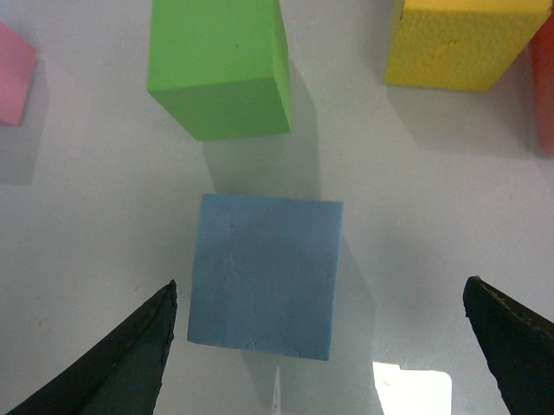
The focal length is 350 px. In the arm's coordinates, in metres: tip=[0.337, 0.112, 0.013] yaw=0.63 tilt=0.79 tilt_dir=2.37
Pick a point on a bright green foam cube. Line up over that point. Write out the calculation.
Bright green foam cube: at (221, 65)
Spot straight below the gripper: (311, 291)
Gap right in the picture ≈ -0.041 m
Gap up in the picture ≈ 0.100 m
Picture right, in the arm's axes = (cos(yaw), sin(yaw)) = (cos(0.63), sin(0.63)) = (0.808, 0.589)
Picture up, in the arm's axes = (-sin(yaw), cos(yaw)) = (-0.589, 0.808)
Move = gap right * picture right + gap up * picture up = -0.041 * (0.808, 0.589) + 0.100 * (-0.589, 0.808) = (-0.092, 0.057) m
New position = tip + move = (0.337, 0.112) + (-0.092, 0.057) = (0.245, 0.169) m
Distance to move = sqrt((-0.092)^2 + 0.057^2) = 0.108 m
Lined up before moving (within 0.02 m)? 0.108 >= 0.02, so no
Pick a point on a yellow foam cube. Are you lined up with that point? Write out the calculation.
Yellow foam cube: at (459, 39)
Spot straight below the gripper: (311, 291)
Gap right in the picture ≈ 0.069 m
Gap up in the picture ≈ 0.119 m
Picture right, in the arm's axes = (cos(yaw), sin(yaw)) = (cos(0.63), sin(0.63)) = (0.808, 0.589)
Picture up, in the arm's axes = (-sin(yaw), cos(yaw)) = (-0.589, 0.808)
Move = gap right * picture right + gap up * picture up = 0.069 * (0.808, 0.589) + 0.119 * (-0.589, 0.808) = (-0.014, 0.137) m
New position = tip + move = (0.337, 0.112) + (-0.014, 0.137) = (0.323, 0.249) m
Distance to move = sqrt((-0.014)^2 + 0.137^2) = 0.138 m
Lined up (within 0.02 m)? 0.138 >= 0.02, so no
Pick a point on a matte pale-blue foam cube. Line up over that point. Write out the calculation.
Matte pale-blue foam cube: at (264, 272)
Spot straight below the gripper: (311, 291)
Gap right in the picture ≈ -0.018 m
Gap up in the picture ≈ 0.007 m
Picture right, in the arm's axes = (cos(yaw), sin(yaw)) = (cos(0.63), sin(0.63)) = (0.808, 0.589)
Picture up, in the arm's axes = (-sin(yaw), cos(yaw)) = (-0.589, 0.808)
Move = gap right * picture right + gap up * picture up = -0.018 * (0.808, 0.589) + 0.007 * (-0.589, 0.808) = (-0.019, -0.005) m
New position = tip + move = (0.337, 0.112) + (-0.019, -0.005) = (0.318, 0.107) m
Distance to move = sqrt((-0.019)^2 + (-0.005)^2) = 0.01965 m
Lined up before moving (within 0.02 m)? 0.01965 < 0.02, so yes
